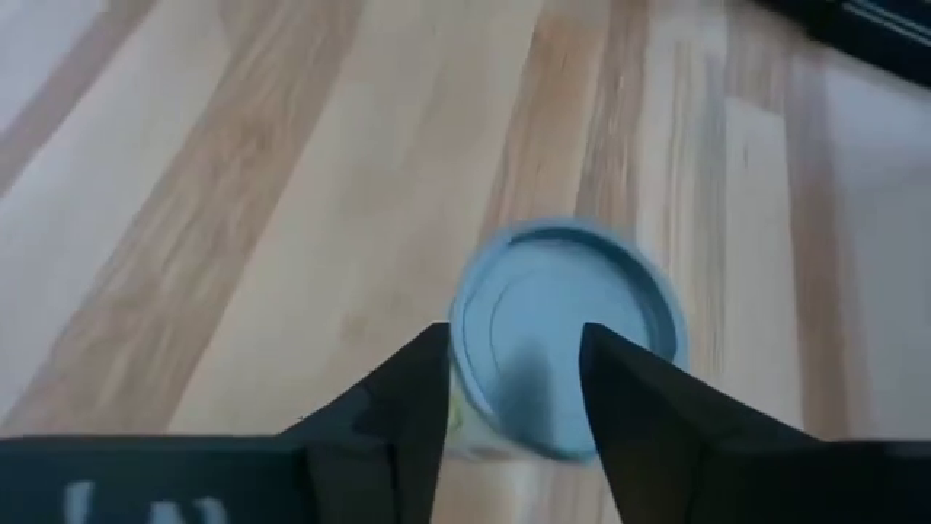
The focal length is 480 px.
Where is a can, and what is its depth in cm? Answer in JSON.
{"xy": [554, 277], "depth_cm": 12.5}
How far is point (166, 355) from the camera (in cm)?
16.7
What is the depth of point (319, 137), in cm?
21.1
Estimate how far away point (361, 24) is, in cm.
24.0
